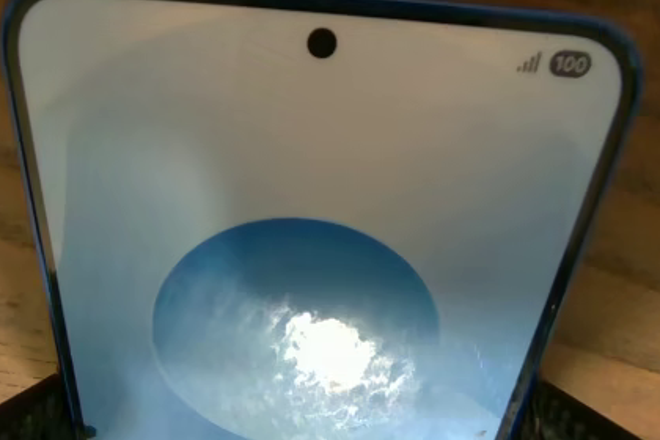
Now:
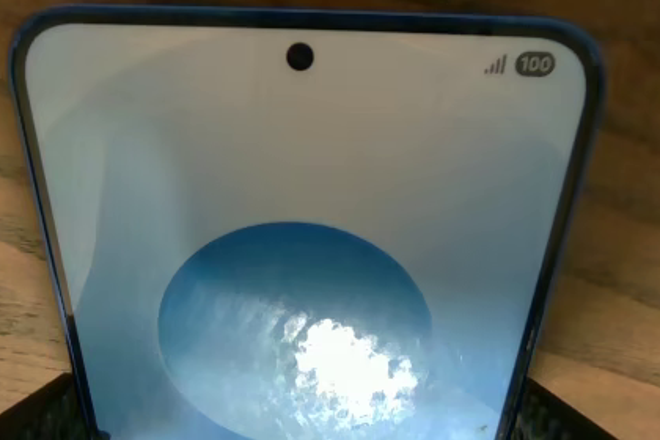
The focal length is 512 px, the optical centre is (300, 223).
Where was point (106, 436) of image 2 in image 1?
[92, 431]
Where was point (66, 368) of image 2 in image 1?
[52, 360]
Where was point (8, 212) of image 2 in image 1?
out of view
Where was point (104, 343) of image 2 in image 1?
[90, 334]
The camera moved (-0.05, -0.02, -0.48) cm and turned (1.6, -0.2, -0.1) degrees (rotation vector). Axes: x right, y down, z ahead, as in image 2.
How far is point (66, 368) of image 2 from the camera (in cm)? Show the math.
Same point in image 1: (52, 360)
Lens distortion: small
With the camera's turn undone = (52, 360) rotated by (-1.6, 0.2, 0.1) degrees = (52, 375)
Shift in x = 52 − 66 = -14 px
Pixels from centre = 52 − 300 = -248 px
Depth = (focal length × move right − pixels from centre × move ahead) ÷ shift = (512 × (-0.05) − (-248) × (-0.48)) ÷ (-14) = (-25.6 − 119.04) ÷ (-14) = -144.64 ÷ (-14) = 10.3 cm
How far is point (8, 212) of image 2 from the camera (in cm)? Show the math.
Same point in image 1: out of view, so can't triangulate
Depth ≈ 8.3 cm
